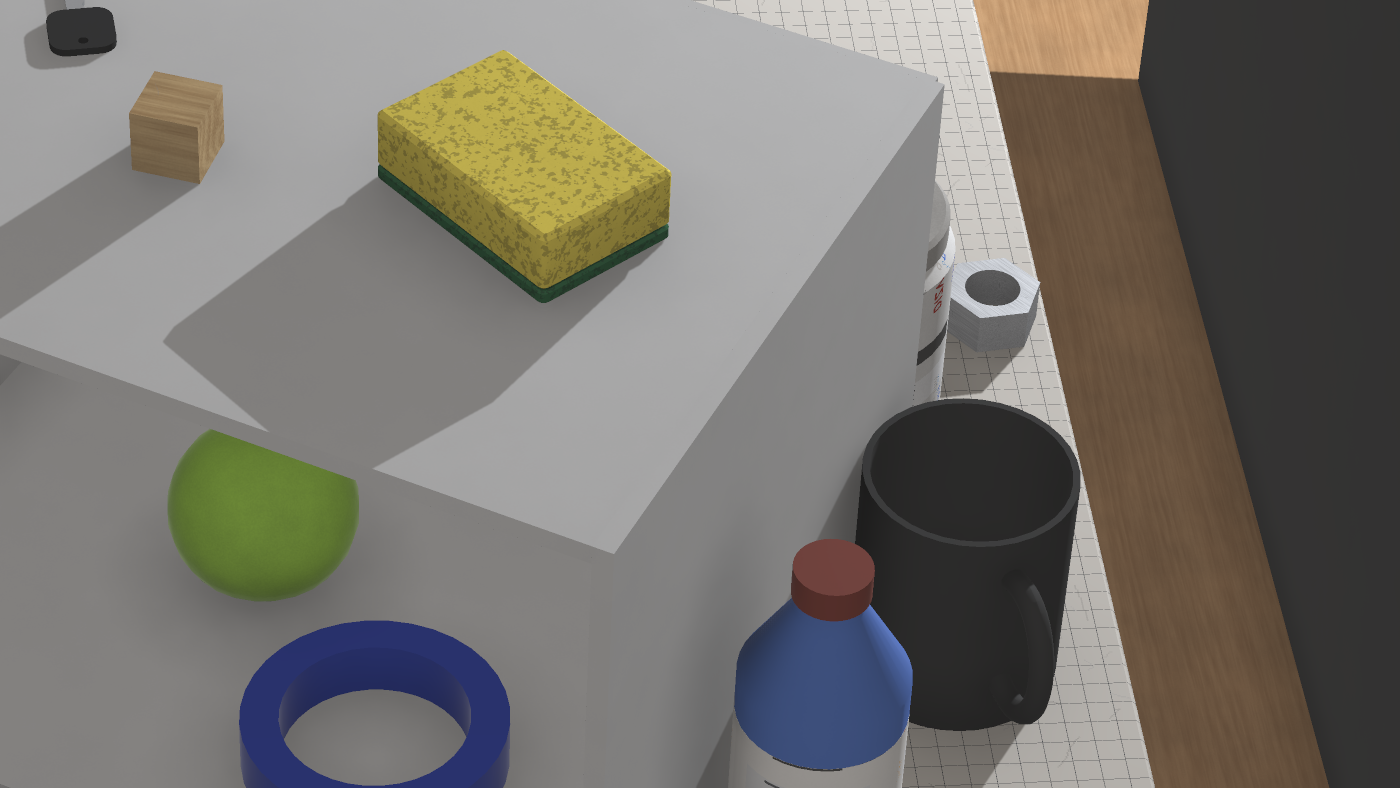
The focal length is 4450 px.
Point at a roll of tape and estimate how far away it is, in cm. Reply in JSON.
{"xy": [375, 667], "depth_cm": 179.2}
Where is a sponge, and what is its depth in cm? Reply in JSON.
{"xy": [524, 175], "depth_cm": 161.9}
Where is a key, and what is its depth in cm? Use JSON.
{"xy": [81, 30], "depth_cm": 172.0}
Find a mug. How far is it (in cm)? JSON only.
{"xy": [971, 591], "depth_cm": 175.6}
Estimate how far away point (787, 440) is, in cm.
167.4
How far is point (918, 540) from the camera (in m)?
1.746
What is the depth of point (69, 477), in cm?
188.6
